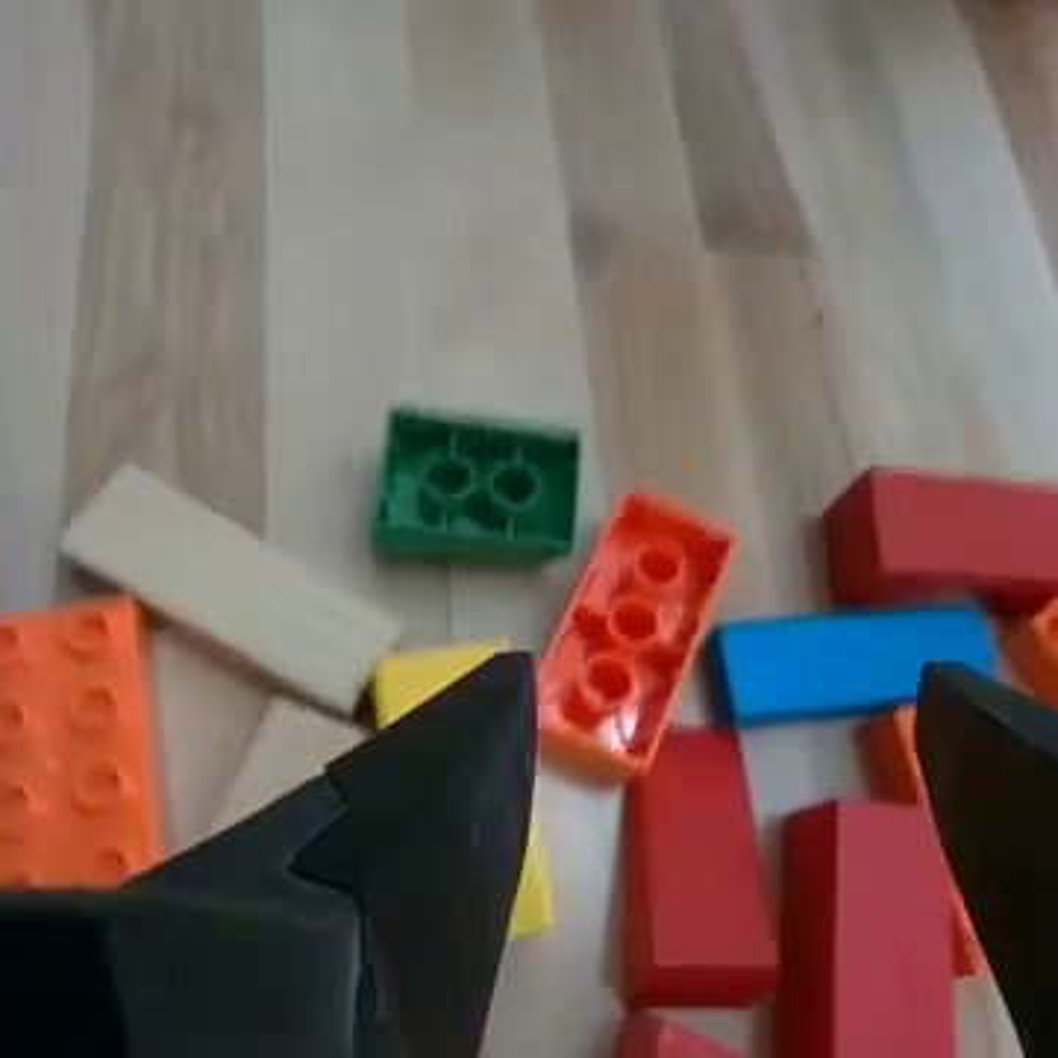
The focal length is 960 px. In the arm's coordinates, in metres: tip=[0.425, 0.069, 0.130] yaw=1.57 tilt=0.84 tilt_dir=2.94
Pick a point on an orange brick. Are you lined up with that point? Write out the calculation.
Orange brick: pixel (636, 636)
Where the gripper would land if lowered straight down: (576, 855)
Gap right in the image ≈ 0.010 m
Gap up in the image ≈ 0.049 m
Image right, in the arm's axes = (cos(yaw), sin(yaw)) = (cos(1.57), sin(1.57)) = (0.001, 1.000)
Image up, in the arm's axes = (-sin(yaw), cos(yaw)) = (-1.000, 0.001)
Move = gap right × image right + gap up × image up = 0.010 × (0.001, 1.000) + 0.049 × (-1.000, 0.001) = (-0.049, 0.010) m
Target = tip + move = (0.425, 0.069) + (-0.049, 0.010) = (0.376, 0.079) m
Distance to move = √((-0.049)² + 0.010²) = 0.050 m
Lined up (within 0.02 m)? 0.050 ≥ 0.02, so no
